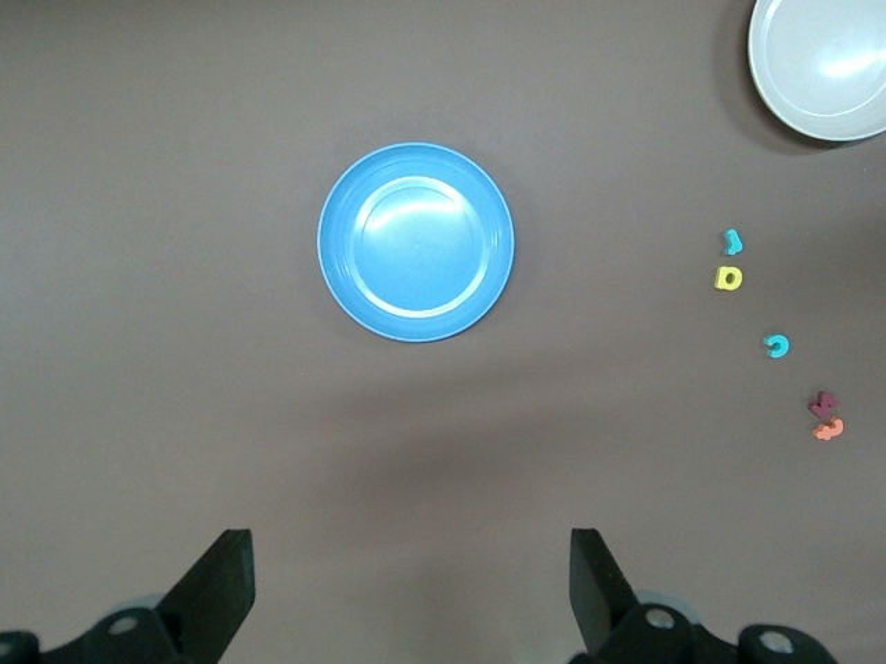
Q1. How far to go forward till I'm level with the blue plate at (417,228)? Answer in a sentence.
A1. The blue plate at (417,228) lies ahead of the gripper tips, along the gripper axis, by 15.9 in.

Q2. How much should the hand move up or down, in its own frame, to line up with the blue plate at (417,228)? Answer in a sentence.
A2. In the tool frame, the up-or-down offset from the tool line to the blue plate at (417,228) is 5.5 in up.

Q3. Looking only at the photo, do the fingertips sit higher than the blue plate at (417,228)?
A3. No.

